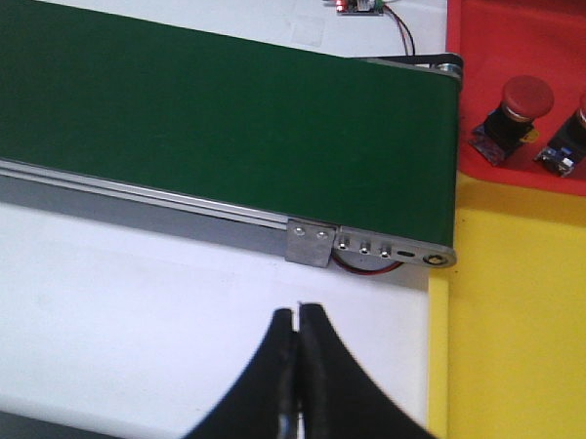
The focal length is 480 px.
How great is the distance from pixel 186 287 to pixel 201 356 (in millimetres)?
53

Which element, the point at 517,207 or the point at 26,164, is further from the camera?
the point at 517,207

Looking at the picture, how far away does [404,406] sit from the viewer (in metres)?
0.34

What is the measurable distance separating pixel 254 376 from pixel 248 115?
0.29m

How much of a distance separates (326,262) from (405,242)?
2.84 inches

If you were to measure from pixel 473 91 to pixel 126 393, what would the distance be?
15.56 inches

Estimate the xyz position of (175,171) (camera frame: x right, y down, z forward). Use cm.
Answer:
(-8.0, -3.3, 32.9)

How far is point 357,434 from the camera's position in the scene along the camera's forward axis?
0.07m

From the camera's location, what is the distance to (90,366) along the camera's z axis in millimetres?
336

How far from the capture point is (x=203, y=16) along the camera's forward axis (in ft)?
1.62

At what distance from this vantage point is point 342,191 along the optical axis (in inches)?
12.96

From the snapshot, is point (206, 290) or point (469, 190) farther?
point (469, 190)

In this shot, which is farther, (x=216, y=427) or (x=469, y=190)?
(x=469, y=190)

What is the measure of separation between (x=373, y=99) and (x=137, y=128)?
17.6 cm

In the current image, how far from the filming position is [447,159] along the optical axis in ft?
1.14

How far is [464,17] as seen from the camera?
19.76 inches

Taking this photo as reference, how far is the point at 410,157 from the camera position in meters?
0.34

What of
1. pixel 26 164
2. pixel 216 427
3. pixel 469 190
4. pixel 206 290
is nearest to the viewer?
pixel 216 427

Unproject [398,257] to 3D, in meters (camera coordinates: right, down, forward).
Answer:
(0.072, 0.026, 0.328)

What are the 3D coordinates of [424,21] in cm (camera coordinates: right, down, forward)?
(13.9, -20.9, 50.8)

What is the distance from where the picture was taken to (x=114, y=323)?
350 mm

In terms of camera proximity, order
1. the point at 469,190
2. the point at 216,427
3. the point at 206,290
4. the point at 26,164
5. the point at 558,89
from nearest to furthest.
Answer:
1. the point at 216,427
2. the point at 26,164
3. the point at 206,290
4. the point at 469,190
5. the point at 558,89
